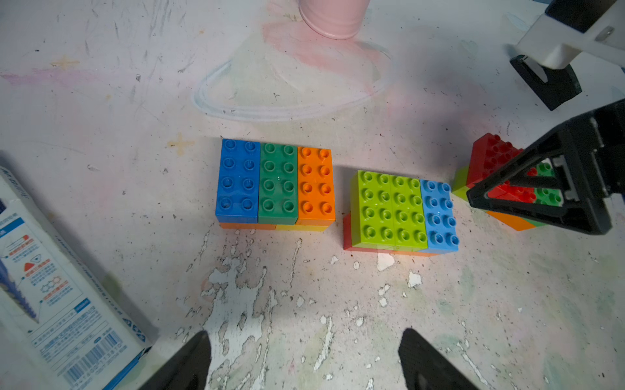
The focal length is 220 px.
Is the surface at column 465, row 110 nearer the camera than the blue-green-orange slab at column 276, row 181, or is it the reverse? Answer in a sentence. Between the surface at column 465, row 110 and the blue-green-orange slab at column 276, row 181, the lens is nearest to the blue-green-orange slab at column 276, row 181.
Tell me how far into the scene the surface at column 163, row 210 sits, measured from the camera. I need it in cm. A rough figure will do. Answer in a sentence. The camera is separated from the surface at column 163, row 210 by 20 centimetres.
am i right that the surface at column 554, row 96 is further from camera than the surface at column 315, row 174
Return a boolean. True
need distance the surface at column 199, row 369 to the blue-green-orange slab at column 276, row 181
I need it in cm. A rough figure will do. Answer in a sentence. The blue-green-orange slab at column 276, row 181 lies at a distance from the surface at column 199, row 369 of about 13 centimetres.
Which of these is closer to the viewer: the surface at column 199, row 369 or the surface at column 176, row 163? Answer in a sentence. Of the surface at column 199, row 369 and the surface at column 176, row 163, the shallower in depth is the surface at column 199, row 369.
